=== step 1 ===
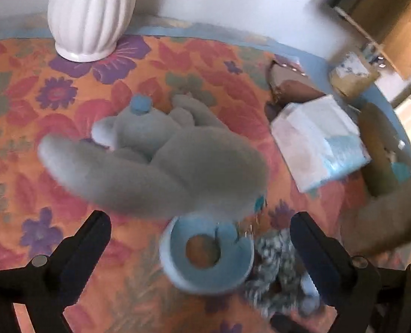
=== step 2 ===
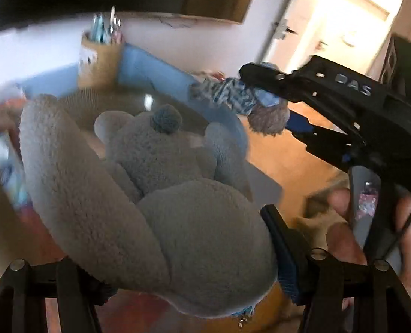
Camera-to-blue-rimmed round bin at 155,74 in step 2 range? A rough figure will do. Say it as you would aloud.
Five hundred thirteen millimetres.
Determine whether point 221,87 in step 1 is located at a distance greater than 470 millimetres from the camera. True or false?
False.
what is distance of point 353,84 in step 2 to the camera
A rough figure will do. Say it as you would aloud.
One hundred seventeen millimetres.
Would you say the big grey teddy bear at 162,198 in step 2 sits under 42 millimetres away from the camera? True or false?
False.
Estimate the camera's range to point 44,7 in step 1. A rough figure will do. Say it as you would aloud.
Two hundred one millimetres.
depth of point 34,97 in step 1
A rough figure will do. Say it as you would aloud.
One hundred fifty-eight millimetres.
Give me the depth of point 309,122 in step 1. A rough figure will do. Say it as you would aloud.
Two hundred nineteen millimetres.
